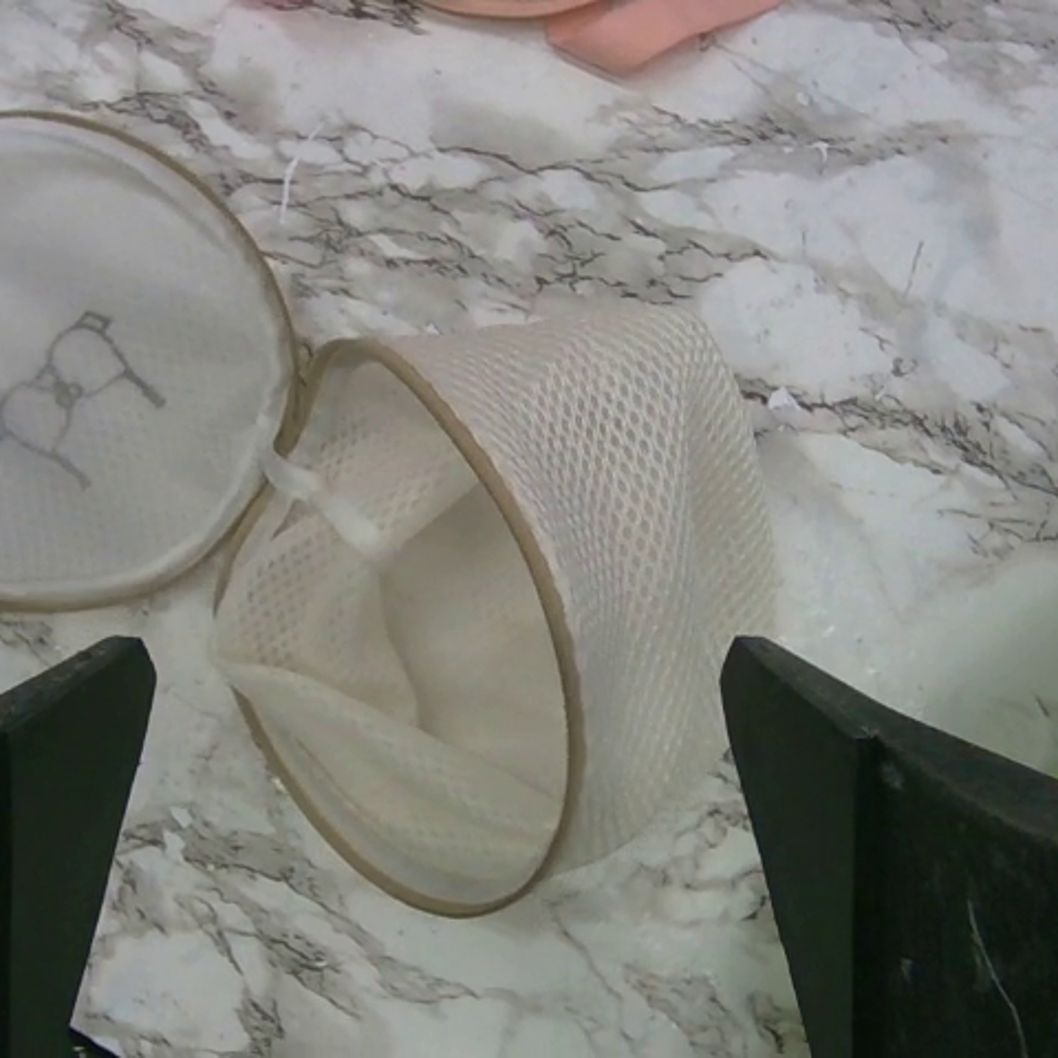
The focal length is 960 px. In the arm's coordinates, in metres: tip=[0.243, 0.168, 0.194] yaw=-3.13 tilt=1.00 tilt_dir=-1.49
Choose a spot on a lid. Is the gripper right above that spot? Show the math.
Lid: pixel (29, 384)
Where the gripper would land: (500, 650)
Offset right in the picture ~ -0.148 m
Offset up in the picture ~ 0.086 m
Picture right, in the arm's axes = (cos(yaw), sin(yaw)) = (cos(-3.13), sin(-3.13)) = (-1.000, -0.012)
Picture up, in the arm's axes = (-sin(yaw), cos(yaw)) = (0.012, -1.000)
Move = offset right * picture right + offset up * picture up = -0.148 * (-1.000, -0.012) + 0.086 * (0.012, -1.000) = (0.149, -0.084) m
Target = tip + move = (0.243, 0.168) + (0.149, -0.084) = (0.392, 0.084) m
Length of the move = sqrt(0.149**2 + (-0.084)**2) = 0.171 m
Lined up (within 0.02 m)? 0.171 >= 0.02, so no
